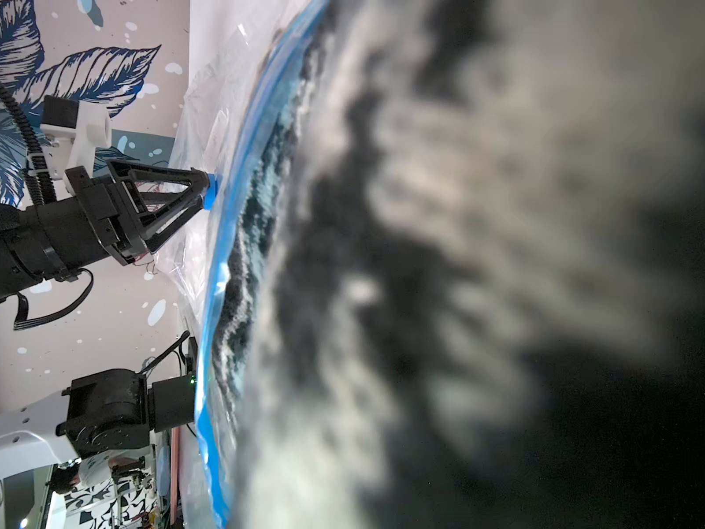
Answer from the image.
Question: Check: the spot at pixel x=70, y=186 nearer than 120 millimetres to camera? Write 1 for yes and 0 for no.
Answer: 0

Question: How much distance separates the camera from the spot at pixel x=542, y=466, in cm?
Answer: roughly 5.3 centimetres

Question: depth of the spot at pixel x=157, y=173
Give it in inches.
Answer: roughly 9.2 inches

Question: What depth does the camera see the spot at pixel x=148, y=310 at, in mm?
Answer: roughly 619 millimetres

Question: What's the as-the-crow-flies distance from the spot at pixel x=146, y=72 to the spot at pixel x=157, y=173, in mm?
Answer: roughly 389 millimetres

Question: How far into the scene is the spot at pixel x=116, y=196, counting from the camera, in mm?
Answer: roughly 203 millimetres

